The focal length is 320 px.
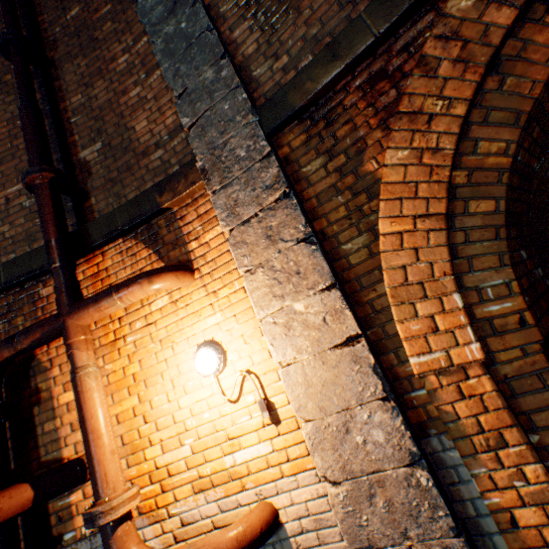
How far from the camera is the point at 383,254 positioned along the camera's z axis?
2109mm

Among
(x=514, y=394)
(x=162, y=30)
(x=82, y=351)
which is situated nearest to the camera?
(x=514, y=394)

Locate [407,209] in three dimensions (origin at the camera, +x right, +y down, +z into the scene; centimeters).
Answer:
(86, -42, 205)

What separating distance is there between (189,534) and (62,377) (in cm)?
179

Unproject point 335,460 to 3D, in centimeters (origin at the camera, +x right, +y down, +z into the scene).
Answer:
(39, 121, 213)

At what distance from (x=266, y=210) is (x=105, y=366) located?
83.3 inches

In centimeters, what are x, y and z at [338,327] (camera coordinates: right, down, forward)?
(43, 36, 219)

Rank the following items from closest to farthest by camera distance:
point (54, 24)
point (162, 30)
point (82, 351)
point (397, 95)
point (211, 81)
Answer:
point (397, 95), point (82, 351), point (211, 81), point (162, 30), point (54, 24)

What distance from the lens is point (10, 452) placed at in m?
2.91

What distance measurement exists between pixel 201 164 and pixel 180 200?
17.4 inches

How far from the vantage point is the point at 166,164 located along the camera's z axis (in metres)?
3.20

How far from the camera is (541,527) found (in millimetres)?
1731

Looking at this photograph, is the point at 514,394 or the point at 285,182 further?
the point at 285,182

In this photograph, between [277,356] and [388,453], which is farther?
[277,356]

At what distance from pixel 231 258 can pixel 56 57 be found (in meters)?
3.82

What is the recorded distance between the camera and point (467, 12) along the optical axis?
1834 mm

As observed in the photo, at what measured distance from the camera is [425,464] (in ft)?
6.40

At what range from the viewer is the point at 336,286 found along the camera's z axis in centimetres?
223

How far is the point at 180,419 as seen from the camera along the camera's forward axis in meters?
2.76

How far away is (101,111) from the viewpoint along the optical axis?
360cm

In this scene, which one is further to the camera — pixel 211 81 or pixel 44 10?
pixel 44 10

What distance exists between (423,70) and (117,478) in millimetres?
3555

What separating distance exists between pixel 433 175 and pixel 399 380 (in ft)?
4.41
